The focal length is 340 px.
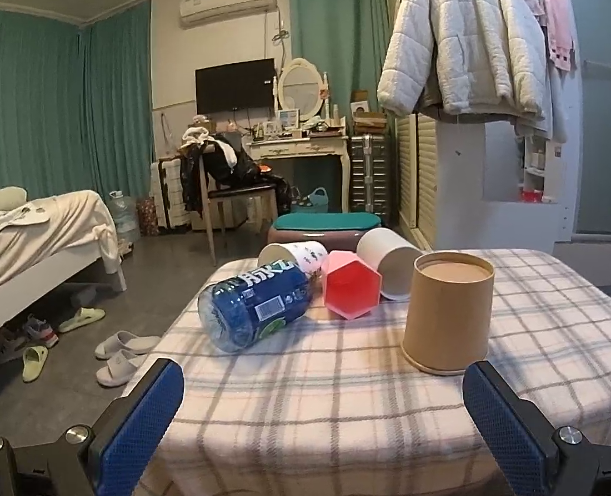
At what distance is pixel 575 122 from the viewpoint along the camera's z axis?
111.5 centimetres

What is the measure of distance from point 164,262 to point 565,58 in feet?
8.293

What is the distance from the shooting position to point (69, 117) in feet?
9.114

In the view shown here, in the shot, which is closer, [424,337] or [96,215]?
[424,337]

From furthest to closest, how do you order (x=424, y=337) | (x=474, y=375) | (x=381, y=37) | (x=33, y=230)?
(x=381, y=37)
(x=33, y=230)
(x=424, y=337)
(x=474, y=375)

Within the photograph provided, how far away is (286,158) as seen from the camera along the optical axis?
2.645 meters

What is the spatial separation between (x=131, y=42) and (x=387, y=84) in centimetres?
315.1

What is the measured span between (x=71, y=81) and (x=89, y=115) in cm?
47.4

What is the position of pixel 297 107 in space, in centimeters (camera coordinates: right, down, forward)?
(-7.6, -116.4, 267.3)

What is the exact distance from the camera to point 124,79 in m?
2.876

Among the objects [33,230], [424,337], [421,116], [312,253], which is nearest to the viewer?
[424,337]

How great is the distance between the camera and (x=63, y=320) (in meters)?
1.392

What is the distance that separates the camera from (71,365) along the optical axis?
107.8cm

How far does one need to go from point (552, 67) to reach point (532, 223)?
0.708 metres

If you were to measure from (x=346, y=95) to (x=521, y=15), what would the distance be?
1.858 metres

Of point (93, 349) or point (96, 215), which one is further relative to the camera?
point (96, 215)

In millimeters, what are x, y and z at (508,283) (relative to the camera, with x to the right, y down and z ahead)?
(285, 47, 419)

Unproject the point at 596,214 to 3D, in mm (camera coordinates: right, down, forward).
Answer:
(1438, -190, 1240)

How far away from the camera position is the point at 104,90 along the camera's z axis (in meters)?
2.931

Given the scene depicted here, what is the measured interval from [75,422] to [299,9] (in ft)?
10.352

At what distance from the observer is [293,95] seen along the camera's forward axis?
8.692 ft

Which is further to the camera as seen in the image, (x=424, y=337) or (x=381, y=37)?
(x=381, y=37)

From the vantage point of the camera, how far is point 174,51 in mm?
2717
